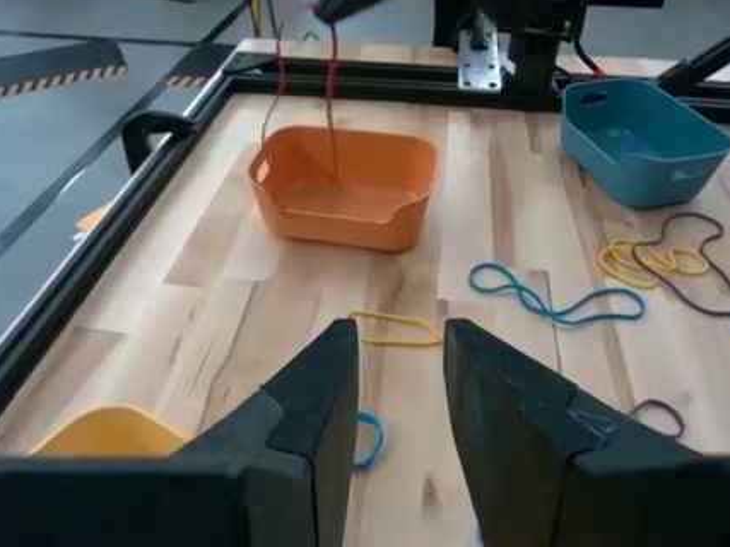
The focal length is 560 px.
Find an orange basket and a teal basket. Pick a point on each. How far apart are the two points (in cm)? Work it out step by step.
Orange basket: at (344, 194), depth ≈ 52.6 cm
Teal basket: at (660, 129), depth ≈ 56.4 cm
Offset across the image ≈ 33.1 cm
Depth offset = 56.4 - 52.6 = 3.8 cm
Straight-line distance = √(offset across the image² + depth offset²) = √(33.1² + 3.8²) = 33.3 cm
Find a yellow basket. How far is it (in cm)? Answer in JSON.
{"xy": [117, 429], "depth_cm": 29.4}
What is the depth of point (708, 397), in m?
0.358
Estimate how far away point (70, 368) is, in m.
0.382
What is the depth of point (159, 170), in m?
0.545
